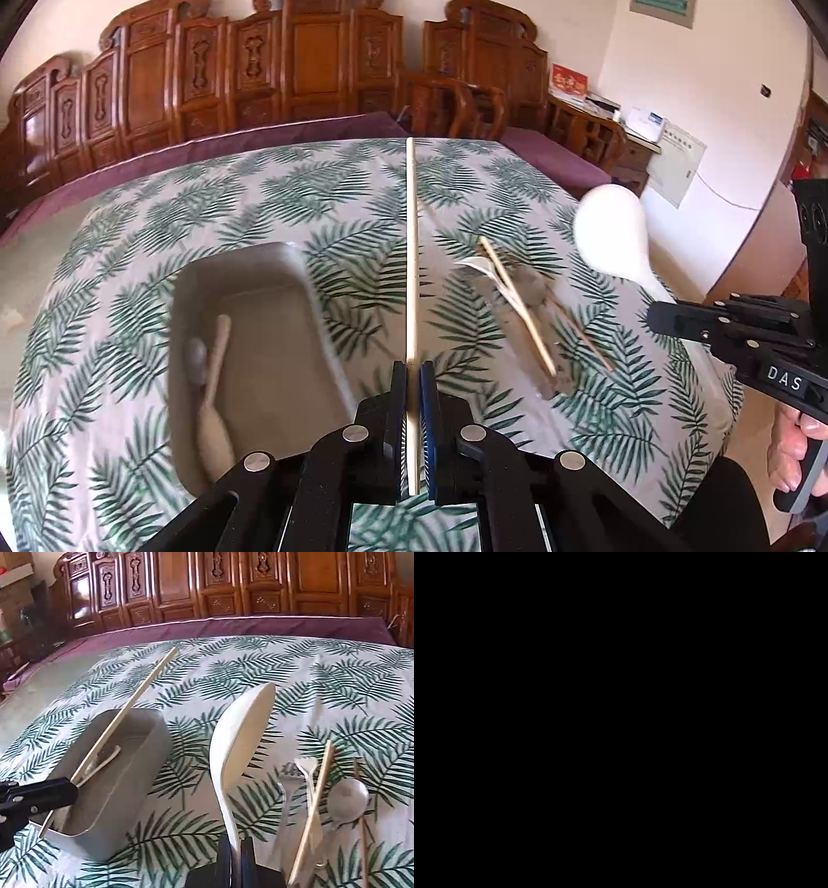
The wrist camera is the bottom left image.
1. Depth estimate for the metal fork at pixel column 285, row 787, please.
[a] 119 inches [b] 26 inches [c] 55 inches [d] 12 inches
[d]
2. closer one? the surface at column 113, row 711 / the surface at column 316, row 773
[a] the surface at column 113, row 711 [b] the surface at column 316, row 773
[b]
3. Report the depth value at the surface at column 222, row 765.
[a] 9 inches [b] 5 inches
[b]
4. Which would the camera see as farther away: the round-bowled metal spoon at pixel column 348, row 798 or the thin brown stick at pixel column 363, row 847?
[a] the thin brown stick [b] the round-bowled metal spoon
[b]
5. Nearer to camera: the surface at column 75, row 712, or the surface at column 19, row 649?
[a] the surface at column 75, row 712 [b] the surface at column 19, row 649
[a]
